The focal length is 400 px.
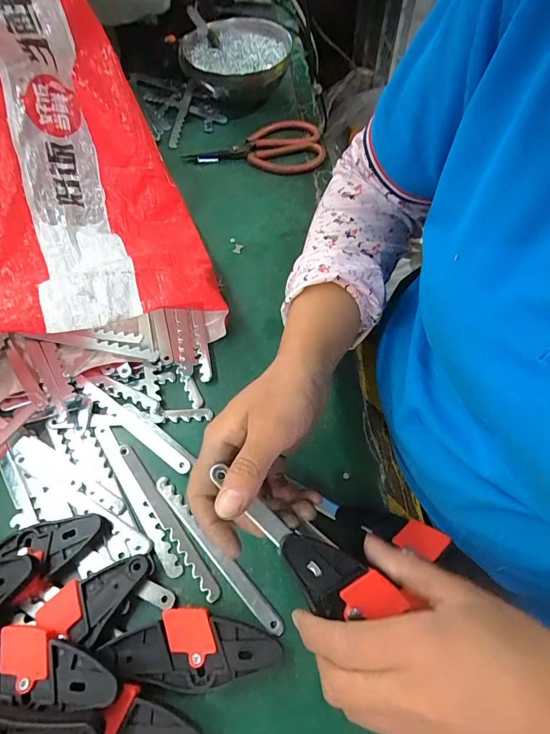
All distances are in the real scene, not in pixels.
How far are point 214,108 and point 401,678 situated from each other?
2.148 ft

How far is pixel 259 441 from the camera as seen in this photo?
0.250 meters

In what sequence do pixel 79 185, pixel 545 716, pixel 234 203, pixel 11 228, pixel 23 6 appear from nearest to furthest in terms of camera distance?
pixel 545 716, pixel 23 6, pixel 11 228, pixel 79 185, pixel 234 203

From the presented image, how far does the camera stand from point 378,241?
13.49 inches

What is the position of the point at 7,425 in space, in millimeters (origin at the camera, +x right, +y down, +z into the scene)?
(-236, 52, 356)

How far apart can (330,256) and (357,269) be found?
0.086ft

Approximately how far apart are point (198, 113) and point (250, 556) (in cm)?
57.2

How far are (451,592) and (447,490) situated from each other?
0.254 ft

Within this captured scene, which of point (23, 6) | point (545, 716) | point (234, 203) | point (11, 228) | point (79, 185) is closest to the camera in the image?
point (545, 716)

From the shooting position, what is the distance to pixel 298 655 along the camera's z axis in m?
0.283

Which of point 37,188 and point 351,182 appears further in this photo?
point 37,188

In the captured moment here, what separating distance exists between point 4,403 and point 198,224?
0.927 feet

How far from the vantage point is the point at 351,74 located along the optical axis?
1.018m

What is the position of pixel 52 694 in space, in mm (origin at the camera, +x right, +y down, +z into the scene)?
(-138, 202, 249)

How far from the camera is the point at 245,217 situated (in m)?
0.495

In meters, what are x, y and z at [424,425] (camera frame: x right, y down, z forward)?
(0.110, 0.043, 0.294)

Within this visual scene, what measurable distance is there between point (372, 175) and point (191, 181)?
0.270 metres

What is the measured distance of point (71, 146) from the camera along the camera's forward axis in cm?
40.7

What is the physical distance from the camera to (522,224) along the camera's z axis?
0.208 meters

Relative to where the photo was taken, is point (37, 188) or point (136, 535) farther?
point (37, 188)

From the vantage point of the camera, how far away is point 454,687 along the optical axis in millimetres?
192

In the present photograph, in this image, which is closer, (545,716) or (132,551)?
(545,716)

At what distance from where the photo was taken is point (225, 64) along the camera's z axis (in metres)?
0.543
